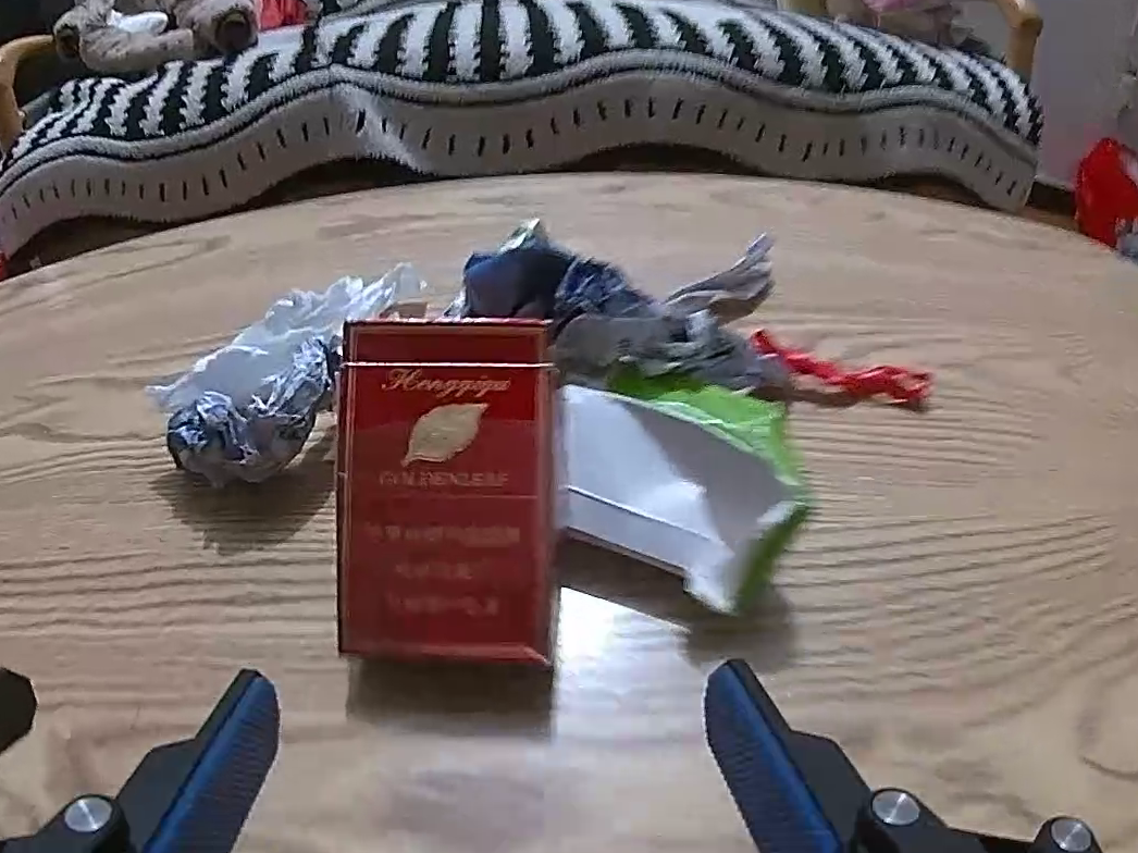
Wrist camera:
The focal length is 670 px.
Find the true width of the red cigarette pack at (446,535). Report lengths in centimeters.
About 5.4 cm.

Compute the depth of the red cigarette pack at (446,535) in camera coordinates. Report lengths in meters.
About 0.163 m.

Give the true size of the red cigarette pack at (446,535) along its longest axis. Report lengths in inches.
About 3.4 in.

